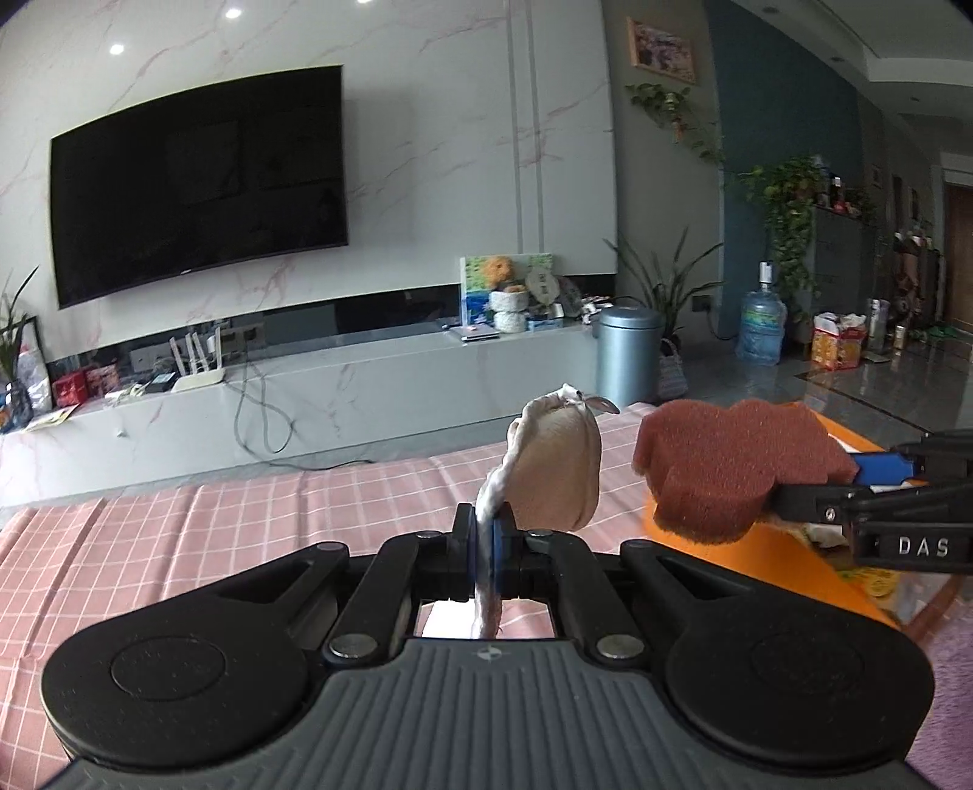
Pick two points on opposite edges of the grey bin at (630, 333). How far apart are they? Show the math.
Real span ≈ 22.8 cm
Opposite edges: (597, 356), (659, 359)
Span in pixels = √((659 - 597)² + (359 - 356)²) = 62 px
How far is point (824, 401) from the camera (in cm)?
175.0
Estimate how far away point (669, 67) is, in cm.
169.9
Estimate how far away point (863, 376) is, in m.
2.04
